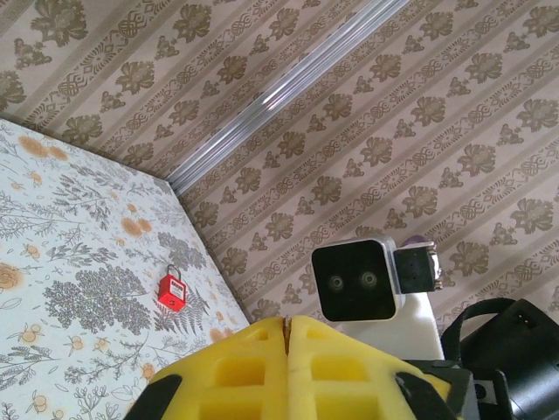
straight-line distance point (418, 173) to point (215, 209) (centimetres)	47.2
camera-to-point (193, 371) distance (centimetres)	6.6
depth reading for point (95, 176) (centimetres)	58.0
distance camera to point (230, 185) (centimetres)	83.6
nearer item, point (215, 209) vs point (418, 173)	point (418, 173)
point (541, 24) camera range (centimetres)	66.4
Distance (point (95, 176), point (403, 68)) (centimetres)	65.9
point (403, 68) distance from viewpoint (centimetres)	74.2
